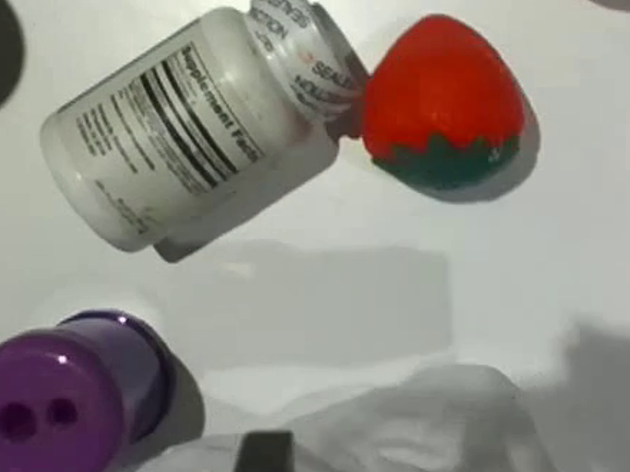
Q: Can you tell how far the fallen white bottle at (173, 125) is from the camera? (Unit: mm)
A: 282 millimetres.
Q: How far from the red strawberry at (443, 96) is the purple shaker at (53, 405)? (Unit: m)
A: 0.133 metres.
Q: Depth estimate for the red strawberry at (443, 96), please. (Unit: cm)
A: 27.4 centimetres.
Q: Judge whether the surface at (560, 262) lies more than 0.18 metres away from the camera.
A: Yes.
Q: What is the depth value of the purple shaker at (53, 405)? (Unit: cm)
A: 28.7 centimetres.
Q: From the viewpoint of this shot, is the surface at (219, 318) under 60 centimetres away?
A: Yes.
